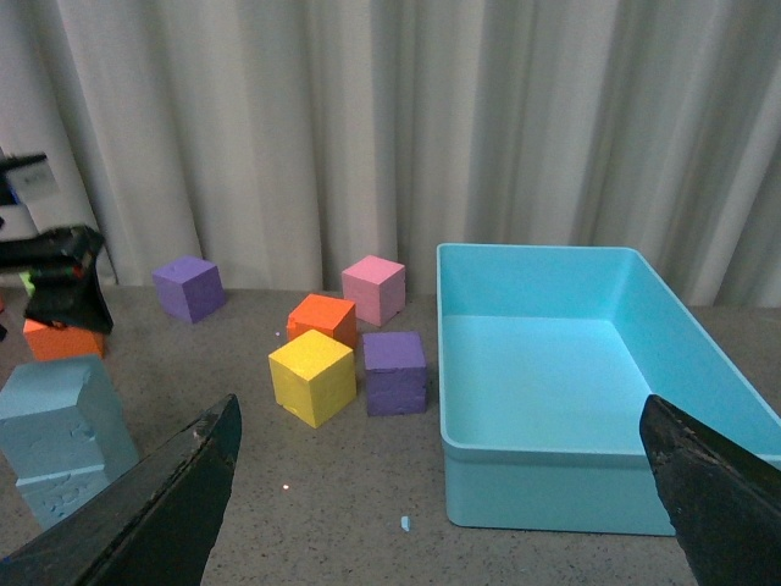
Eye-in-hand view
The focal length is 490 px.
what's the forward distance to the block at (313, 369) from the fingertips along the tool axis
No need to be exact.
About 279 millimeters

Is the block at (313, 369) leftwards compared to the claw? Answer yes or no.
Yes

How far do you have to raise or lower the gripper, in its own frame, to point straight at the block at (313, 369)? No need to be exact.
211 millimeters down

